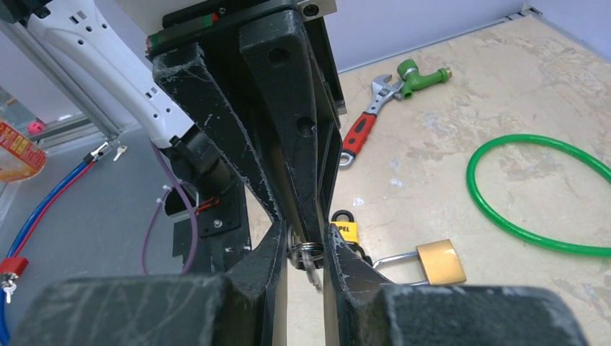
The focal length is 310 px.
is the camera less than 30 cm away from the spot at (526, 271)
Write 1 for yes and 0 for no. 0
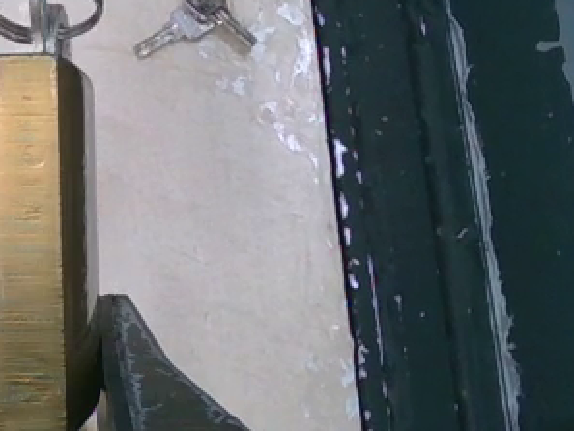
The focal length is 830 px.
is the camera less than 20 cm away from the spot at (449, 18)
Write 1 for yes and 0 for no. 0
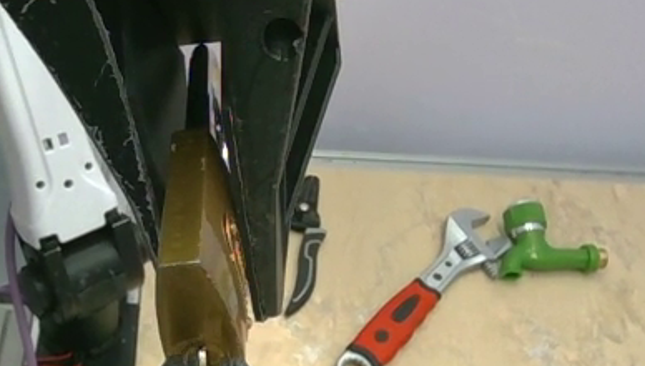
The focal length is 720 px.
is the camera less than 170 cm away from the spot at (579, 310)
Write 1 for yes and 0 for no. 1
